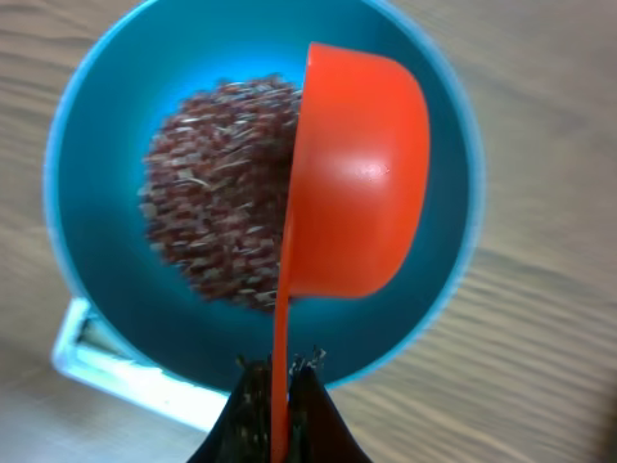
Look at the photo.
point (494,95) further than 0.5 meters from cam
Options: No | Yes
No
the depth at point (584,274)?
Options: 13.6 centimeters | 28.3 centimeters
28.3 centimeters
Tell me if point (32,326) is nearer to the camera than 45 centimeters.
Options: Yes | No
Yes
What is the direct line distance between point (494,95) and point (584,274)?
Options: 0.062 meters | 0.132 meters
0.132 meters
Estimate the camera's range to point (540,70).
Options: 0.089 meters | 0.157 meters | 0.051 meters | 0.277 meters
0.277 meters
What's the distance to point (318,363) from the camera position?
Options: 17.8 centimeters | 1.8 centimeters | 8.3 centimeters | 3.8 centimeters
17.8 centimeters
